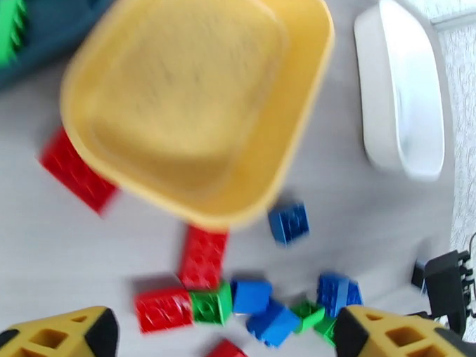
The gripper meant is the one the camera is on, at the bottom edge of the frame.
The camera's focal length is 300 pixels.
- end effector approach distance the green brick seen at <311, 314>: 14.0 centimeters
- the yellow tray seen at <188, 91> offset above or below gripper aim (wrist camera): 4.3 centimeters up
- sideways offset of the green brick seen at <311, 314> from fingertips: 10.5 centimeters right
- the yellow tray seen at <188, 91> left or right of hand: left
- camera depth of the yellow tray seen at <188, 91>: 24.7 centimeters
